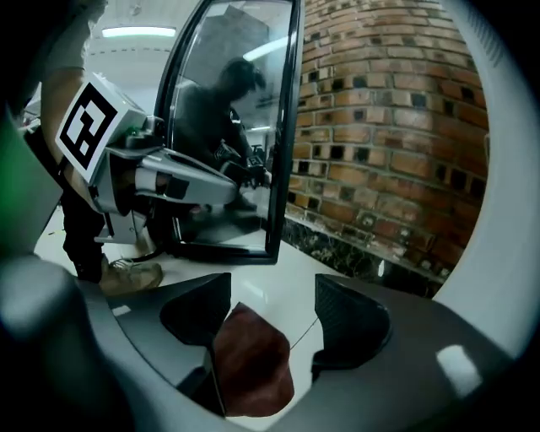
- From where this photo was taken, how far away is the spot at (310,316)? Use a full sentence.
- In camera coordinates, the spot at (310,316) has a depth of 24.7 cm.
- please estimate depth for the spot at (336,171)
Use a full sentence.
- Looking through the camera, the spot at (336,171) is about 36.3 cm away.
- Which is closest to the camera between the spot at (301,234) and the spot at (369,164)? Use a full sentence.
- Of the spot at (301,234) and the spot at (369,164), the one in front from the camera's view is the spot at (369,164).
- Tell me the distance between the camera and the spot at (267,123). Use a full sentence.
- The distance from the camera to the spot at (267,123) is 27.5 cm.
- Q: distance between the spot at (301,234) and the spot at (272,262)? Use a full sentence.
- The estimated distance from the spot at (272,262) to the spot at (301,234) is 16.2 cm.
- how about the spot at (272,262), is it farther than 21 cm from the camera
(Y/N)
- Y
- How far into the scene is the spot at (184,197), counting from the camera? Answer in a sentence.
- The camera's distance to the spot at (184,197) comes out to 10.8 cm.
